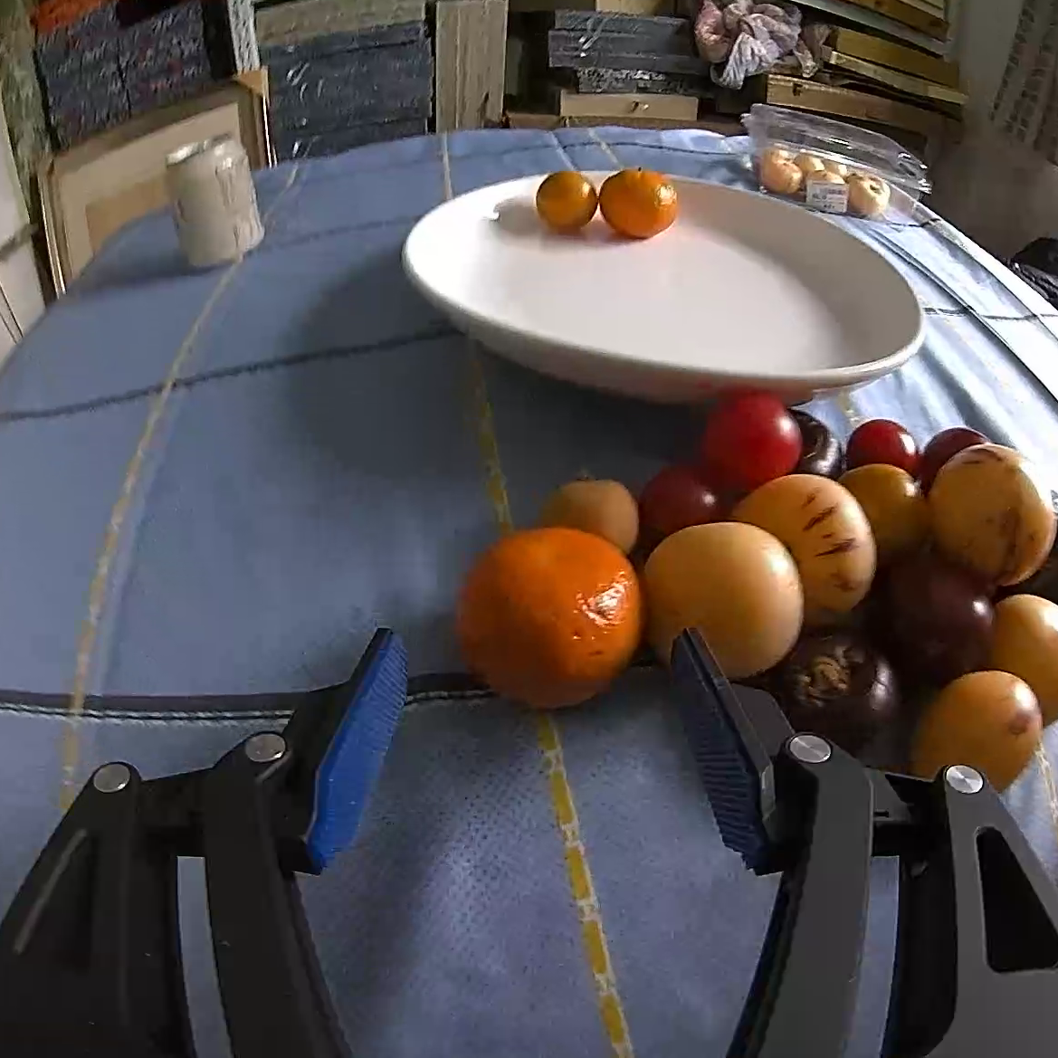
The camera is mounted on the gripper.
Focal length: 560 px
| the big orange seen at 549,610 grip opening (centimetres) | 4 |
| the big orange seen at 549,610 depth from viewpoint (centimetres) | 12 |
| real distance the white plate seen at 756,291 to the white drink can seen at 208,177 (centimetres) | 35 |
